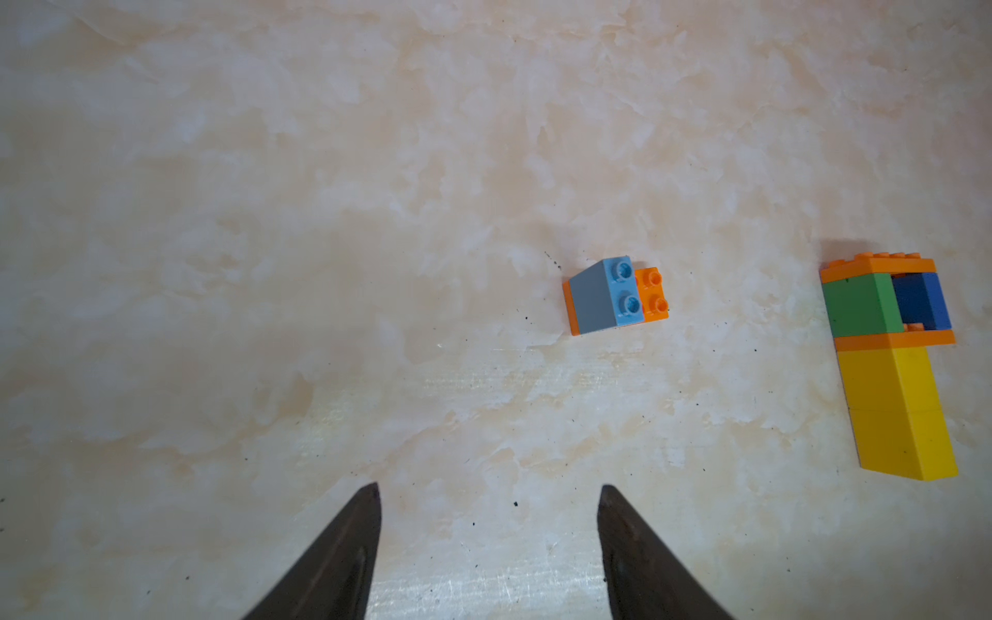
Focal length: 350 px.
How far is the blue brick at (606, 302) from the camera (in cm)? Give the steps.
True size ≈ 3.1 cm
Endpoints: (599, 262), (611, 326)
Size in the image = sqrt((611 - 599)^2 + (326 - 262)^2) = 65 px
Depth = focal length * true size / size in the image = 350 * 3.1 / 65 = 16.7 cm
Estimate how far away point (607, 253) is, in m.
0.228
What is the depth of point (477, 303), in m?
0.203
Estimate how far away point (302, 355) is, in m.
0.177
